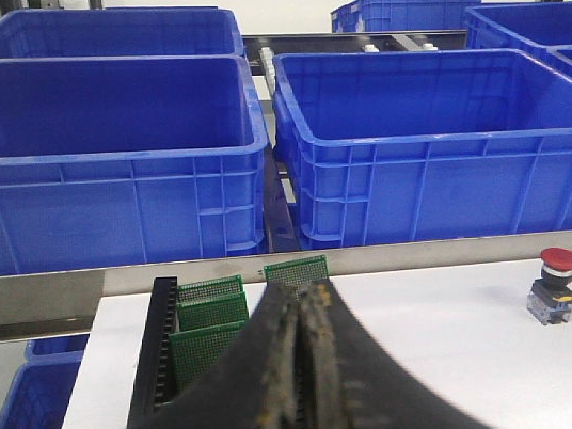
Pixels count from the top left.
Q: need distance point (147, 205) to point (157, 409)
(in centimetres)
A: Approximately 27.6 centimetres.
Q: need distance point (61, 1) to point (306, 139)
(in centimetres)
A: Approximately 122.4 centimetres.
Q: need distance point (210, 196) to point (18, 11)
(in centimetres)
A: Approximately 71.2 centimetres.
